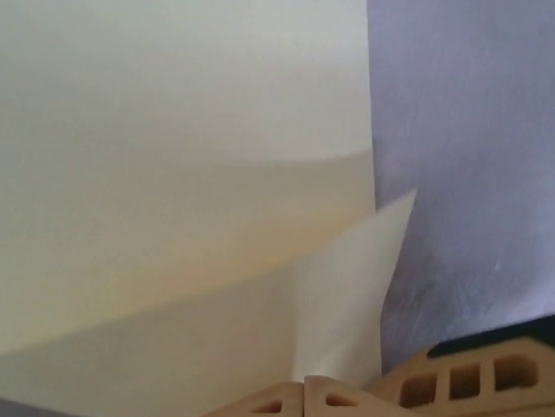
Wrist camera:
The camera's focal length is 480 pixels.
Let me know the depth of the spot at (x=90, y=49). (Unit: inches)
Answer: 3.0 in.
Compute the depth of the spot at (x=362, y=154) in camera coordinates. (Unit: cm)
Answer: 11.1 cm.
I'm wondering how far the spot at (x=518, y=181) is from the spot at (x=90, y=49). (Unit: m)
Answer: 0.131 m.
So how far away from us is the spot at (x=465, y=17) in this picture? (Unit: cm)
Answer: 12.1 cm.
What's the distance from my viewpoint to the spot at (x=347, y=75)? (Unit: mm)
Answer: 104 mm.
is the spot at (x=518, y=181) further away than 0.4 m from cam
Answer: No.
